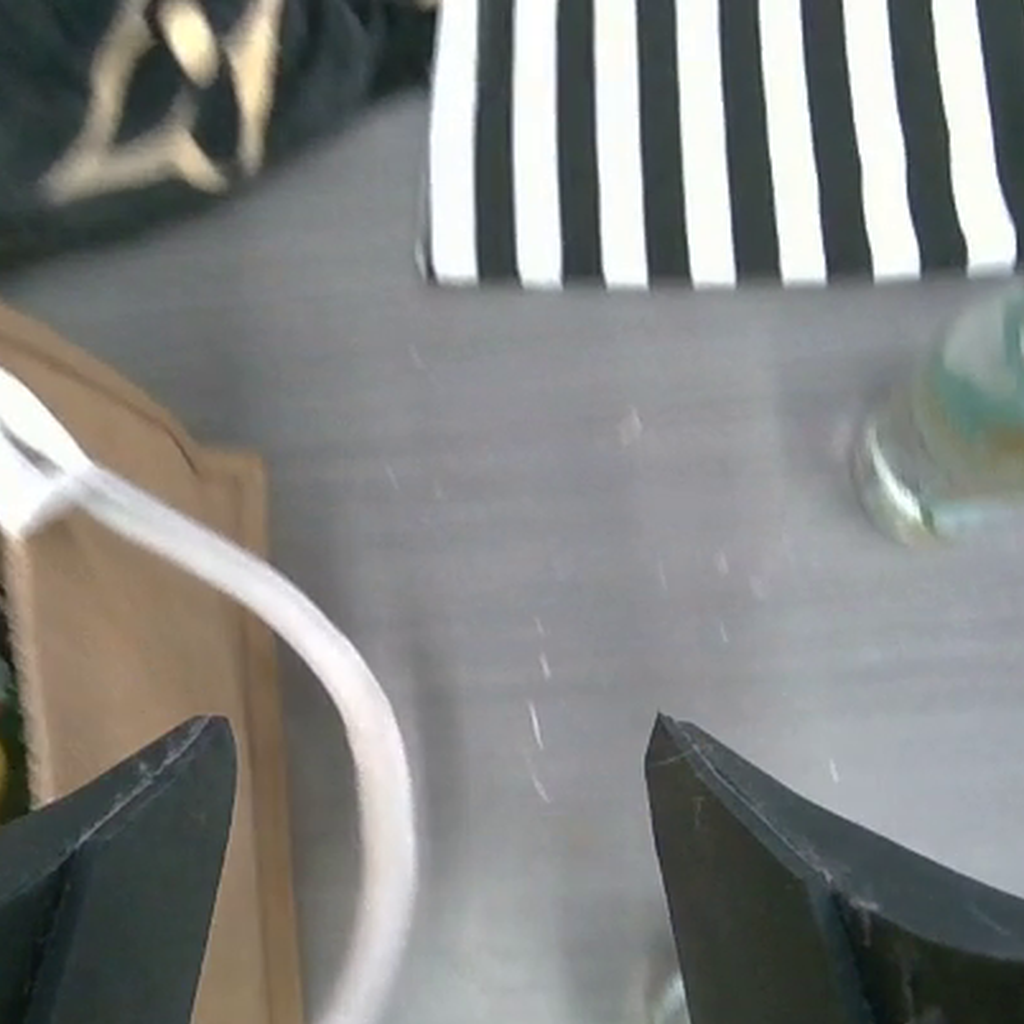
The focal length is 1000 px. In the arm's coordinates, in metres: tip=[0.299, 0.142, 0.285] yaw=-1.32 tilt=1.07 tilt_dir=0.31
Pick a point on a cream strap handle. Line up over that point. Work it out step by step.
Cream strap handle: pixel (383, 770)
Spot straight below the gripper: (525, 794)
Error right in the image ≈ -0.038 m
Error up in the image ≈ 0.005 m
Image right, in the arm's axes = (cos(yaw), sin(yaw)) = (cos(-1.32), sin(-1.32)) = (0.248, -0.969)
Image up, in the arm's axes = (-sin(yaw), cos(yaw)) = (0.969, 0.248)
Move = error right × image right + error up × image up = -0.038 × (0.248, -0.969) + 0.005 × (0.969, 0.248) = (-0.005, 0.038) m
Target = tip + move = (0.299, 0.142) + (-0.005, 0.038) = (0.294, 0.180) m
Distance to move = √((-0.005)² + 0.038²) = 0.038 m
Already lined up (within 0.02 m)? 0.038 ≥ 0.02, so no
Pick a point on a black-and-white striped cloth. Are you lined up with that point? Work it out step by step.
Black-and-white striped cloth: pixel (747, 128)
Spot straight below the gripper: (525, 794)
Error right in the image ≈ 0.105 m
Error up in the image ≈ 0.294 m
Image right, in the arm's axes = (cos(yaw), sin(yaw)) = (cos(-1.32), sin(-1.32)) = (0.248, -0.969)
Image up, in the arm's axes = (-sin(yaw), cos(yaw)) = (0.969, 0.248)
Move = error right × image right + error up × image up = 0.105 × (0.248, -0.969) + 0.294 × (0.969, 0.248) = (0.311, -0.029) m
Target = tip + move = (0.299, 0.142) + (0.311, -0.029) = (0.610, 0.113) m
Distance to move = √(0.311² + (-0.029)²) = 0.312 m
Lined up (within 0.02 m)? 0.312 ≥ 0.02, so no
